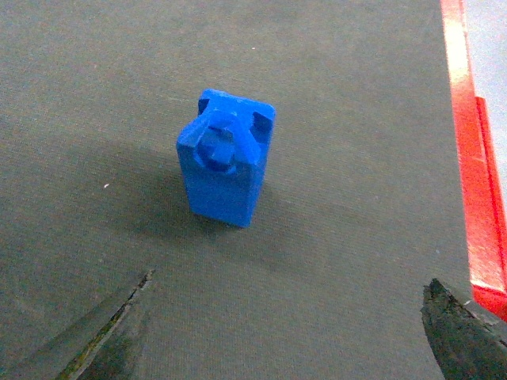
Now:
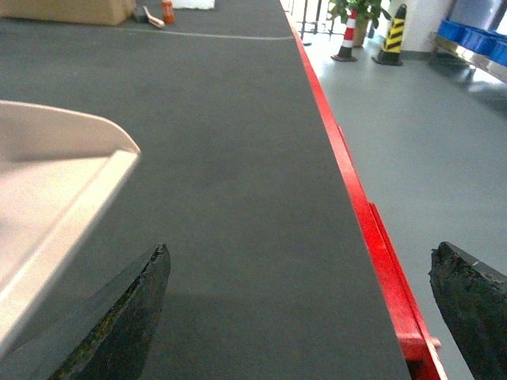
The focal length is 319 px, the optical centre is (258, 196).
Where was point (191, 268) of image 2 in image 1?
hidden
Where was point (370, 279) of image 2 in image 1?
[452, 198]
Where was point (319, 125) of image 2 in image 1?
out of view
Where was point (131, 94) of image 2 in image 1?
out of view
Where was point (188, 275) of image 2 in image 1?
hidden
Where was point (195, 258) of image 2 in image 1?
hidden
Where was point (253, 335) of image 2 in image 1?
[271, 230]
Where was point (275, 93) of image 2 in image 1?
out of view
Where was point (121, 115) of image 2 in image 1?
out of view
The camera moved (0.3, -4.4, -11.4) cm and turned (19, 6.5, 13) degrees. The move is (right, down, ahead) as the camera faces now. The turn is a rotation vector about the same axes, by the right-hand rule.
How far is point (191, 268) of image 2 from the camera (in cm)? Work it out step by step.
In image 1: hidden, so can't triangulate
Depth ≈ 38.6 cm
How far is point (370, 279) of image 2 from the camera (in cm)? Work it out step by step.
In image 1: (452, 198)
Lens distortion: small
Corrected for the turn = (452, 198) rotated by (-19, -6.5, -13) degrees = (419, 264)
Parallax in x = 419 - 370 = 49 px
Pixels from centre = 419 - 258 = 161 px
Depth = (focal length * move right - pixels from centre * move ahead) / parallax = (319 * 0.3 - 161 * (-11.4)) / 49 = (95.7 - (-1835.4)) / 49 = 1931.1 / 49 = 39.4 cm
